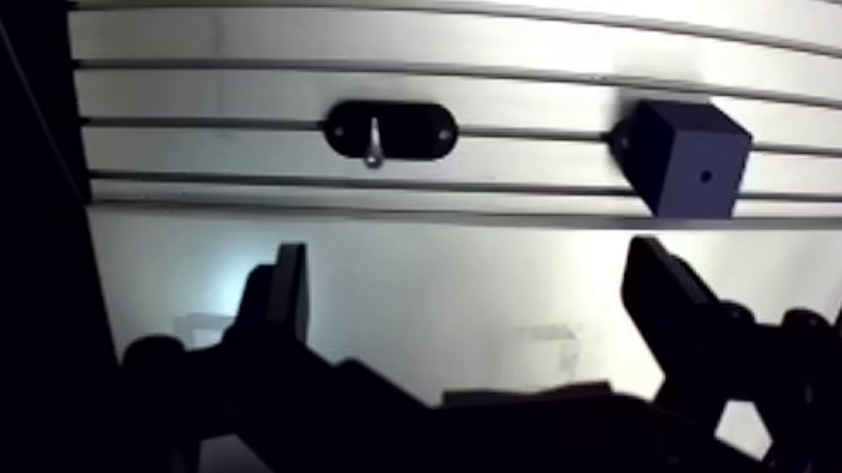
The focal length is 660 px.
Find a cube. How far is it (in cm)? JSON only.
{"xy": [685, 156], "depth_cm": 45.3}
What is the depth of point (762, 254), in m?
0.562
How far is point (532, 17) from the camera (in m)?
0.483
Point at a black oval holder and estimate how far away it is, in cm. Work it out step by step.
Position in the image: (391, 131)
Opposite edges: (323, 133), (458, 133)
Span in the image = 458 - 323 = 135 px
Real span ≈ 10.6 cm
Depth = focal length · real span / span in the image = 660 · 10.6 / 135 = 51.8 cm
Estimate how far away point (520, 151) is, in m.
0.530
